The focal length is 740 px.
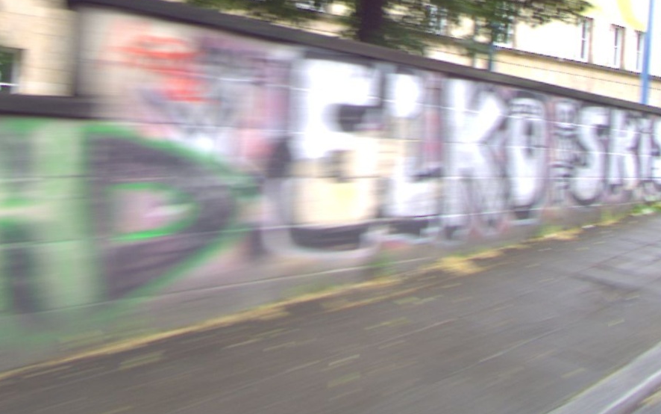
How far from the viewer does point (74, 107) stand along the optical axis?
11.4 feet

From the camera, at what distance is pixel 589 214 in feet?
29.5

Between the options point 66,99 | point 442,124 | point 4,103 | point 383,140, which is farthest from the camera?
point 442,124

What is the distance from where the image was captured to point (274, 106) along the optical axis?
468cm

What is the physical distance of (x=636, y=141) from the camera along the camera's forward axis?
10.0 metres

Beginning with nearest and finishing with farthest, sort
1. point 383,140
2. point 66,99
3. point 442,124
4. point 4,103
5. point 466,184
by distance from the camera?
point 4,103
point 66,99
point 383,140
point 442,124
point 466,184

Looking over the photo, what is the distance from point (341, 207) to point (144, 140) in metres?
1.82

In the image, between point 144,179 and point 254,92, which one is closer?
point 144,179

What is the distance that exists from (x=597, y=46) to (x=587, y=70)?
124cm

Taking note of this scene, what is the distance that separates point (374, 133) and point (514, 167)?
2.33m

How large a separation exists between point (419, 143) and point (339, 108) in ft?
3.54

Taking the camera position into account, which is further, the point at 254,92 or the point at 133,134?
the point at 254,92

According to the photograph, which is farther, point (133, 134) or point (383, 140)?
point (383, 140)

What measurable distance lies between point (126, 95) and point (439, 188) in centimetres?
331

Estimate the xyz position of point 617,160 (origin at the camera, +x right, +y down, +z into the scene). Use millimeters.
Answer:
(3434, -585, 9577)

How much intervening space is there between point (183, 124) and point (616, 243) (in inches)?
212

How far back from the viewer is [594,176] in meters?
9.04

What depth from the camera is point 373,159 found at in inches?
220

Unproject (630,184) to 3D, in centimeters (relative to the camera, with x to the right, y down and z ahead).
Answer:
(374, -32, 1001)

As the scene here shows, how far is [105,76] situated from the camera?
3.65 m

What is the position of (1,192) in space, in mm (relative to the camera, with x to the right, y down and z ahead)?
(-1524, -53, 3282)

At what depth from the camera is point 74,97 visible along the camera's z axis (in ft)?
11.6

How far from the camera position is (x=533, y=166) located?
778cm
